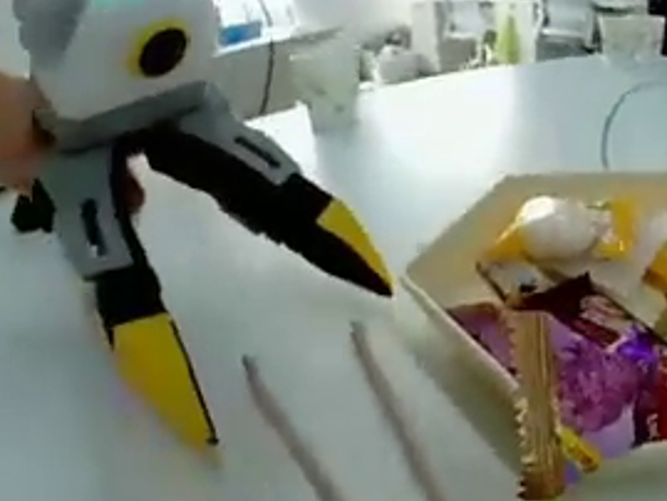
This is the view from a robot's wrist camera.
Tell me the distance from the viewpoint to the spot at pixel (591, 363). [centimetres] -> 10.7 cm.
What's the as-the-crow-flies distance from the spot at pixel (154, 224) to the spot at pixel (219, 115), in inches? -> 7.6 in.
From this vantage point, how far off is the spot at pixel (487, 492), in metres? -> 0.149 m.
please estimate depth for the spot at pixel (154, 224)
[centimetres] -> 40.2 cm.
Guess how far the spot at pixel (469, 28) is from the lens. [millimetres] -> 4030 mm.
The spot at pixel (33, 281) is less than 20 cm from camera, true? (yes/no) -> No.
